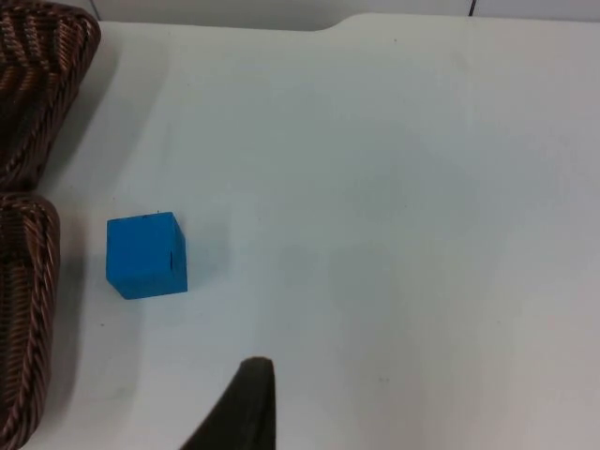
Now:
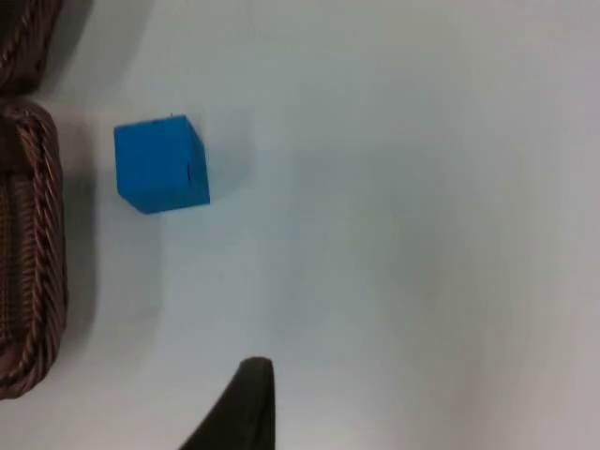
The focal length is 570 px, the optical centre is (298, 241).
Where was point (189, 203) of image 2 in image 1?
[169, 290]
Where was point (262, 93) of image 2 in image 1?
[239, 197]
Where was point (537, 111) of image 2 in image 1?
[471, 221]
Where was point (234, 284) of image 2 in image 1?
[206, 364]
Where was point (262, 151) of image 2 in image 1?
[236, 246]
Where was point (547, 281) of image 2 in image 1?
[483, 367]
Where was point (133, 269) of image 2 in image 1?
[113, 349]
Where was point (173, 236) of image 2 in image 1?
[152, 319]
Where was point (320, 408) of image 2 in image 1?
out of view
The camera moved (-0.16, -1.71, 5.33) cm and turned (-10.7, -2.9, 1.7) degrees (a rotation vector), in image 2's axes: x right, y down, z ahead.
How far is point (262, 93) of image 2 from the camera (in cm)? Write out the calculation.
In image 1: (239, 197)
Lens distortion: small
Corrected for the turn = (239, 197) rotated by (10.7, 2.9, -1.7) degrees = (264, 89)
Disparity in y = 89 - 93 = -4 px, too small to triangulate
Estimated depth ≈ 44.1 cm
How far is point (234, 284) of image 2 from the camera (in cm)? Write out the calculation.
In image 1: (206, 364)
Lens distortion: small
Corrected for the turn = (206, 364) rotated by (10.7, 2.9, -1.7) degrees = (239, 257)
Disparity in y = 257 - 284 = -27 px
Pixels from centre = 257 - 241 = 16 px
Depth = (focal length × move down - pixels from centre × move ahead) / disparity = (570 × (-1.71) - 16 × 5.33) / (-27) = (-974.7 - 85.28) / (-27) = -1059.98 / (-27) = 39.3 cm
